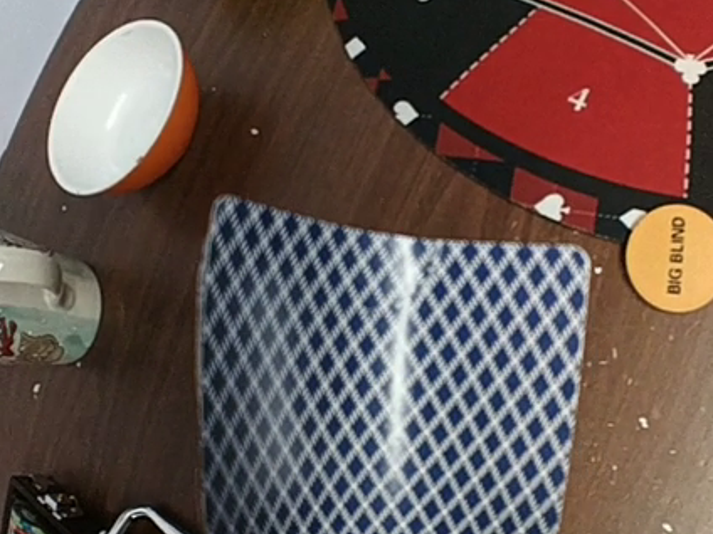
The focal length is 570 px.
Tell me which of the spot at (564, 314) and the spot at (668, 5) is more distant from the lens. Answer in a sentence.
Of the spot at (564, 314) and the spot at (668, 5), the more distant from the viewpoint is the spot at (668, 5).
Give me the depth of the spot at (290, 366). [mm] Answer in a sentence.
Looking through the camera, the spot at (290, 366) is about 76 mm away.
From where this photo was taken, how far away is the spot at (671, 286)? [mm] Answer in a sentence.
Seen from the camera, the spot at (671, 286) lies at a depth of 223 mm.
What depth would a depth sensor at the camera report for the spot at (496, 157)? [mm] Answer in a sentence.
The spot at (496, 157) is at a depth of 269 mm.
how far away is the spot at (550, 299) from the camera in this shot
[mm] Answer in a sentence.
The distance between the lens and the spot at (550, 299) is 74 mm.
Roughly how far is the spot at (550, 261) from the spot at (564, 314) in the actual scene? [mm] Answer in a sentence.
In the real scene, the spot at (550, 261) and the spot at (564, 314) are separated by 8 mm, point to point.
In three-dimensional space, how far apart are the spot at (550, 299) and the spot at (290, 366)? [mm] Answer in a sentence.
The vector from the spot at (550, 299) to the spot at (290, 366) has a length of 37 mm.
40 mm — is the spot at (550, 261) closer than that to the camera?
No
